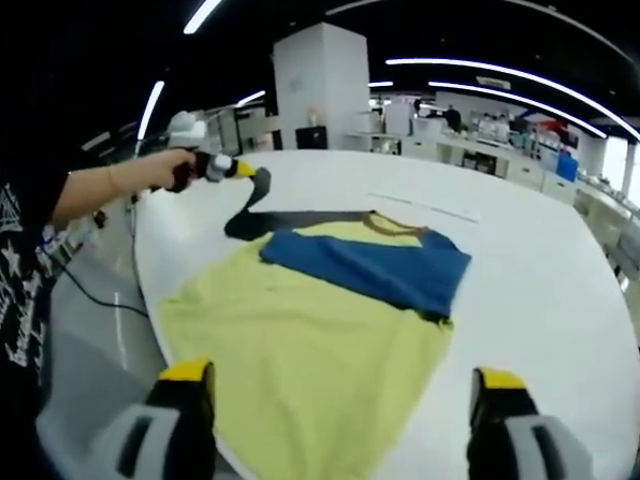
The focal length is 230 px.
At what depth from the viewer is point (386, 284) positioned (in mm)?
269

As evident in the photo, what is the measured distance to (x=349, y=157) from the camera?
3.366ft

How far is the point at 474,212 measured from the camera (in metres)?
0.431

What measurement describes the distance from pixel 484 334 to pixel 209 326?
1.064 feet

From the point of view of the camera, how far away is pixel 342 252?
1.065 feet

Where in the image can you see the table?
(544, 297)

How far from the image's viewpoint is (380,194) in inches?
21.89

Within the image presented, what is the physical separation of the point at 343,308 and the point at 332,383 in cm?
9.0

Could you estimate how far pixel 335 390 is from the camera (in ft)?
0.551

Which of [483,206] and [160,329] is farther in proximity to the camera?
[483,206]

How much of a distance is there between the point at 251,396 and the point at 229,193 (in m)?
0.664

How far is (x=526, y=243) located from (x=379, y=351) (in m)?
0.373

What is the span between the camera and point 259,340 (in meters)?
0.225

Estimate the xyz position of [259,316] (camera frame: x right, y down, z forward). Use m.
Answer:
(-0.074, 0.090, 0.256)

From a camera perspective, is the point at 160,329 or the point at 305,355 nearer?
the point at 305,355

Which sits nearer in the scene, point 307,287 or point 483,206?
point 307,287

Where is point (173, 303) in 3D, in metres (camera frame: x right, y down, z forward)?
(-0.235, 0.094, 0.296)

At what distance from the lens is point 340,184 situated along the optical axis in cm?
66.1
